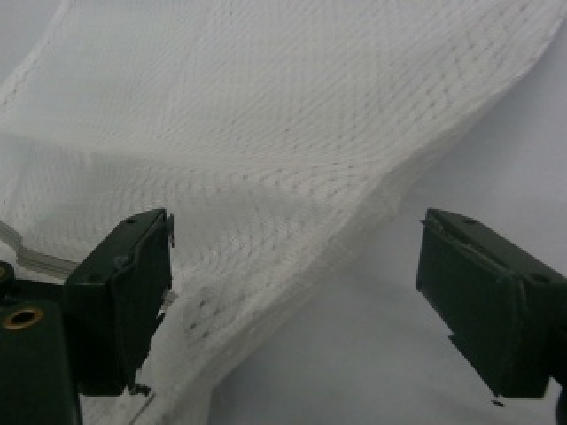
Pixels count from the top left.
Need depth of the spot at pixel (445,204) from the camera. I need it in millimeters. I'd estimate 152 millimeters.
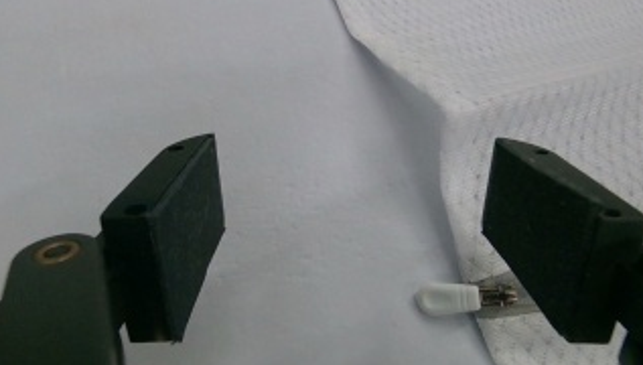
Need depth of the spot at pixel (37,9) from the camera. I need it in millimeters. I'd estimate 163 millimeters.
